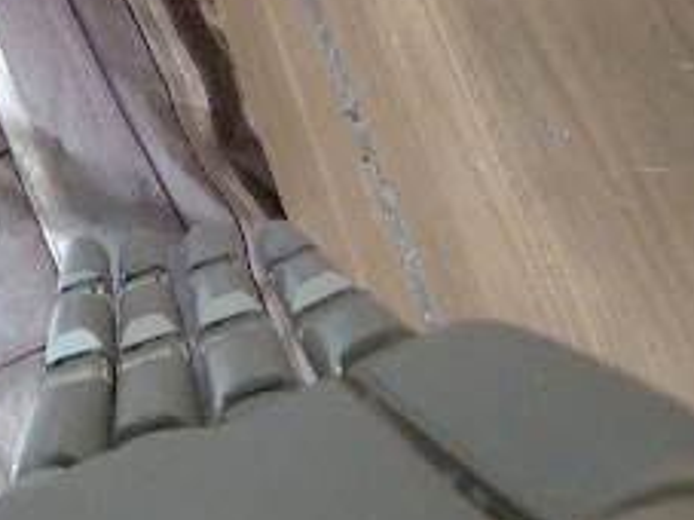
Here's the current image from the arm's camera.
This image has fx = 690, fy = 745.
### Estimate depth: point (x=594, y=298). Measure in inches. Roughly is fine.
10 in

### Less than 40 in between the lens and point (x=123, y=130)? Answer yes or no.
yes

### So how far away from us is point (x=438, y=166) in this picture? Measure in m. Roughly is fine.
0.32 m

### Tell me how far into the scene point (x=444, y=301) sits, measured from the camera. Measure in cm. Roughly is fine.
35 cm

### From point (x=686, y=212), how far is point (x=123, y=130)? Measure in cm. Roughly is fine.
50 cm

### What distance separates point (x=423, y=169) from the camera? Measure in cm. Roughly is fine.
33 cm

